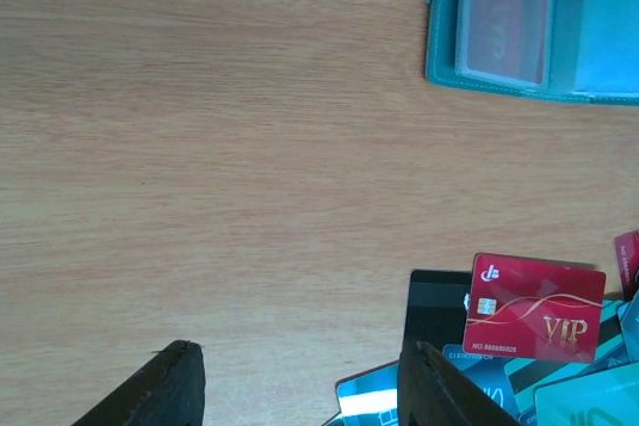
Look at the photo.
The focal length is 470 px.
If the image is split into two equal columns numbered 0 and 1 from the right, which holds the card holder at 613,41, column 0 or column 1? column 0
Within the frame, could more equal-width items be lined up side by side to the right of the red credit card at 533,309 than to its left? no
